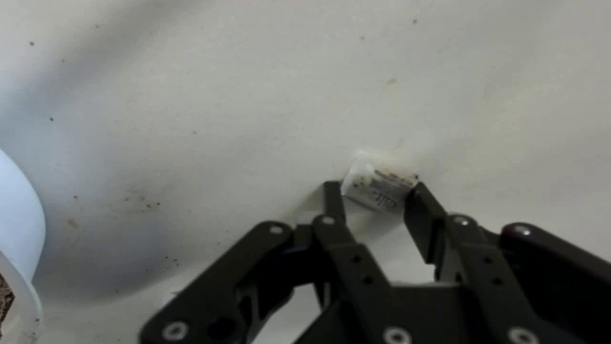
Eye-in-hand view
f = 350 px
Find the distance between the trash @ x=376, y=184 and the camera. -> 16.7 centimeters
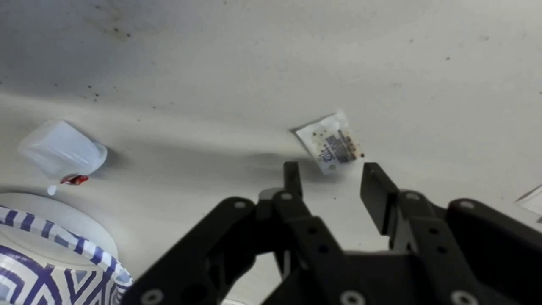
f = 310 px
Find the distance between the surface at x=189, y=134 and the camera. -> 17.5 centimeters
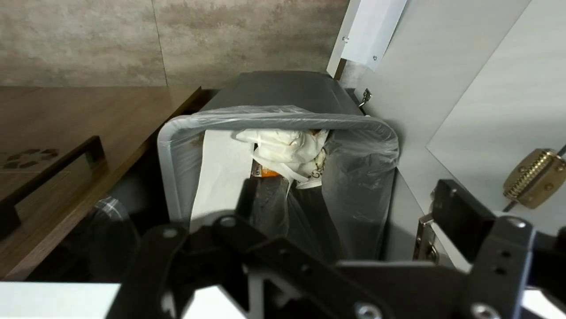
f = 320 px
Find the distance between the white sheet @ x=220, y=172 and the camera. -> 69.3 centimeters
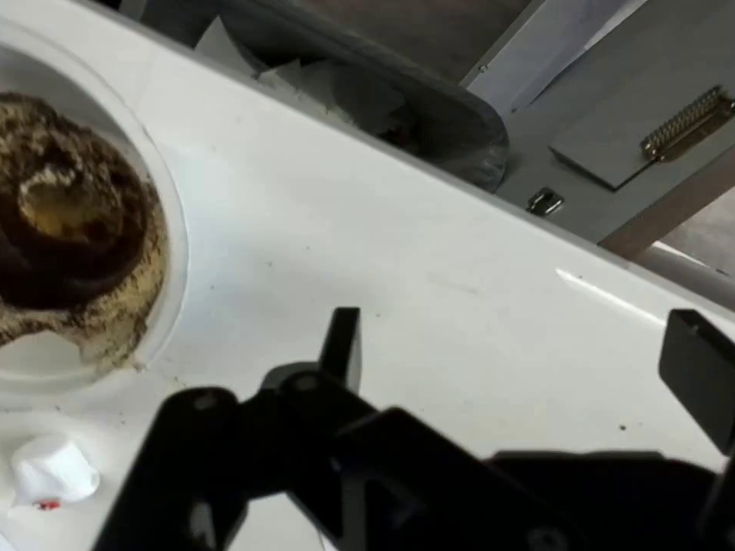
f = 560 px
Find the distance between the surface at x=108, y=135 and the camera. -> 25.6 centimeters
